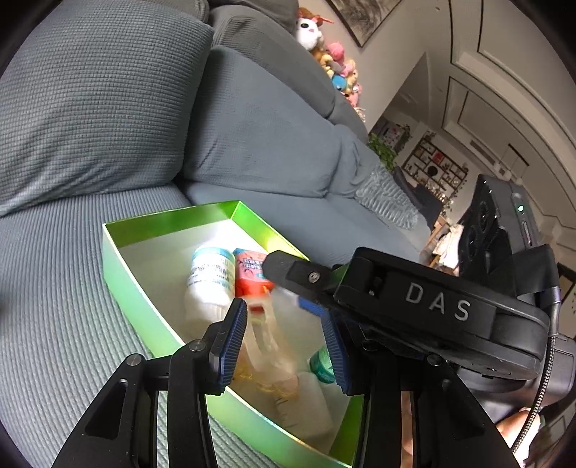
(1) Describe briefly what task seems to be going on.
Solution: Handling bottles in a box
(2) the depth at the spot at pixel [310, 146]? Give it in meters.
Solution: 0.681m
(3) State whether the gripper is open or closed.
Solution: Open
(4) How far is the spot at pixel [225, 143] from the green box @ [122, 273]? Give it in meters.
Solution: 0.399m
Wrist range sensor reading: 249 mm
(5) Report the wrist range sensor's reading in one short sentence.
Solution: The wrist range sensor reads 249 mm.
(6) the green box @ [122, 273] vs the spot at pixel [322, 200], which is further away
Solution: the spot at pixel [322, 200]
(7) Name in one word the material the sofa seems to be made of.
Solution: Fabric
